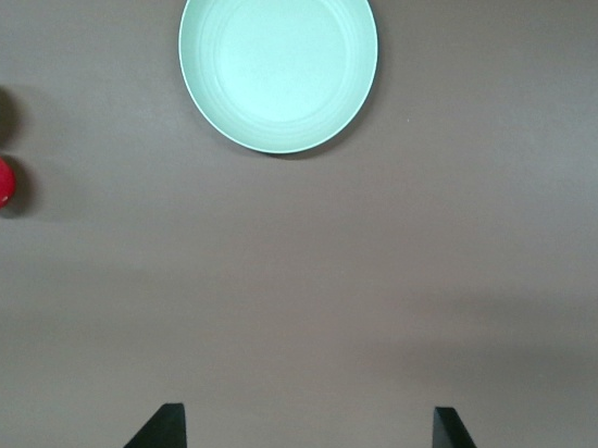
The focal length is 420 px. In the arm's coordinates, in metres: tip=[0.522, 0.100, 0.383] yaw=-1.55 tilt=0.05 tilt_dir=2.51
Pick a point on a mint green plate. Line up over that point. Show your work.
Mint green plate: at (278, 71)
Spot straight below the gripper: (339, 262)
Gap right in the image ≈ -0.068 m
Gap up in the image ≈ 0.232 m
Image right, in the arm's axes = (cos(yaw), sin(yaw)) = (cos(-1.55), sin(-1.55)) = (0.021, -1.000)
Image up, in the arm's axes = (-sin(yaw), cos(yaw)) = (1.000, 0.021)
Move = gap right · image right + gap up · image up = -0.068 · (0.021, -1.000) + 0.232 · (1.000, 0.021) = (0.231, 0.073) m
Goal = tip + move = (0.522, 0.100) + (0.231, 0.073) = (0.753, 0.173) m
Distance to move = √(0.231² + 0.073²) = 0.242 m
Lined up before the move (within 0.02 m)? 0.242 ≥ 0.02, so no
